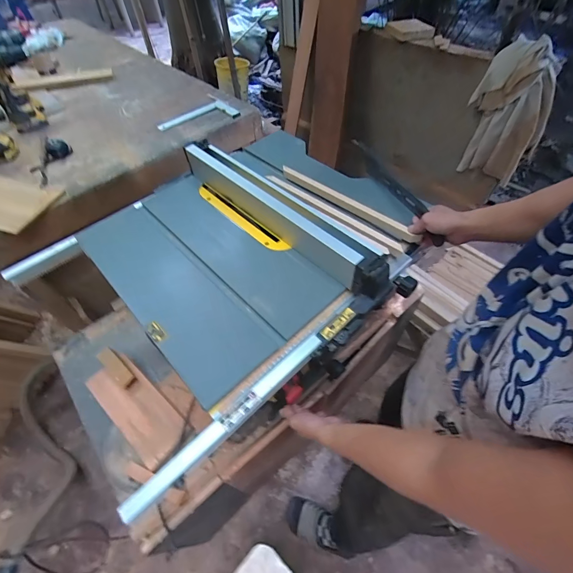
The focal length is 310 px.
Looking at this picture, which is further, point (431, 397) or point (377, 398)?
point (377, 398)

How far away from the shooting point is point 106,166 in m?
0.98

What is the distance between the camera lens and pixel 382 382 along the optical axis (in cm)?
143.8

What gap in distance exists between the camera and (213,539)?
1102mm

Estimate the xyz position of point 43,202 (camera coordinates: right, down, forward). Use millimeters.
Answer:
(-679, -235, 868)

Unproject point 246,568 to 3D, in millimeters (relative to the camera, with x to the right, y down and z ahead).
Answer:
(-94, 668, 737)

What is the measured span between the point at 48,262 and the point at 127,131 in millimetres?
638

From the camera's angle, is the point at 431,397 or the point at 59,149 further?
the point at 59,149

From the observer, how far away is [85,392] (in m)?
0.85

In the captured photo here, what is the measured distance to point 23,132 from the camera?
1.13 metres

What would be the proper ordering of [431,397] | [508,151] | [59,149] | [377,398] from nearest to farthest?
1. [431,397]
2. [59,149]
3. [377,398]
4. [508,151]

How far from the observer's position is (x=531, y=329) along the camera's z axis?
282 mm

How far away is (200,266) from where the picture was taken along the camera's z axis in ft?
2.24

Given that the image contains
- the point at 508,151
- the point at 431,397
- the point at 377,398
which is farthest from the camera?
the point at 508,151

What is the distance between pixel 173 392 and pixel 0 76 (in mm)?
1225

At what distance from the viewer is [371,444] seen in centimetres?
44.8

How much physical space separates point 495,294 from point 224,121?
106.3cm

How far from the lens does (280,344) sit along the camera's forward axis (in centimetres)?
56.3

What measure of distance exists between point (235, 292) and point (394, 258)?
1.141 feet

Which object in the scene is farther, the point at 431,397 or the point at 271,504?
the point at 271,504

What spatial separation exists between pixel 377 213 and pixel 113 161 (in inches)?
33.94

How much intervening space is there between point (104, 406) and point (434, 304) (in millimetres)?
1047

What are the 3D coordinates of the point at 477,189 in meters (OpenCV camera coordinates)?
(1.096, -0.555, 1.782)
